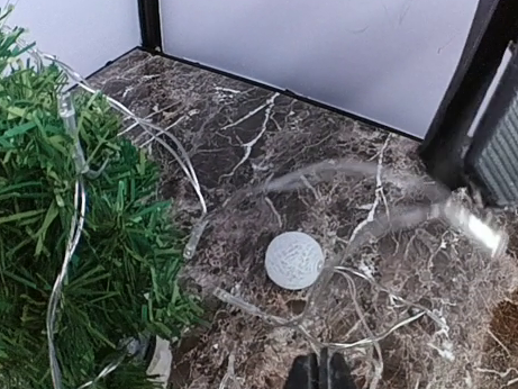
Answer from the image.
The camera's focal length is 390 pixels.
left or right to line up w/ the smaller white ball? Left
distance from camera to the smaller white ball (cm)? 35.0 centimeters
